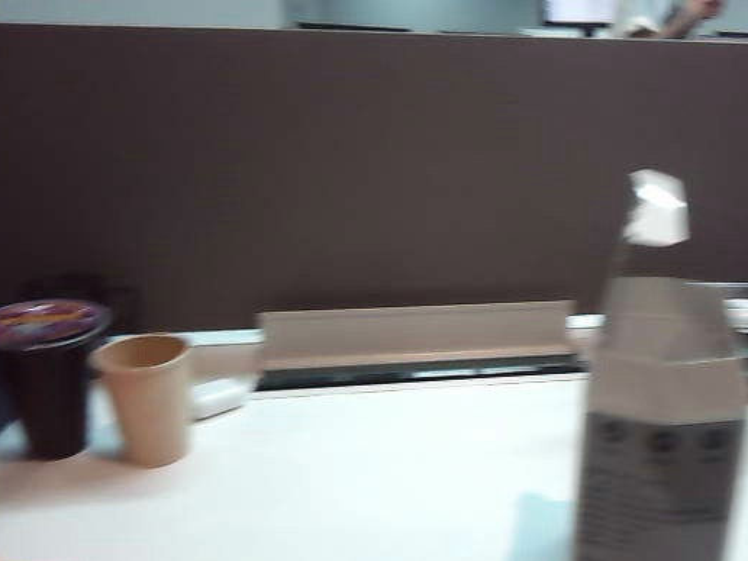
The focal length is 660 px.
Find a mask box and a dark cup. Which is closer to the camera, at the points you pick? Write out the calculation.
Mask box: pixel (661, 479), depth ≈ 30.8 cm
Dark cup: pixel (44, 374), depth ≈ 51.4 cm
Compare the depths: 30.8 < 51.4
Answer: mask box
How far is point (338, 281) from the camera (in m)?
0.785
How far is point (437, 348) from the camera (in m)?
0.797
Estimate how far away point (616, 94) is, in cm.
75.1
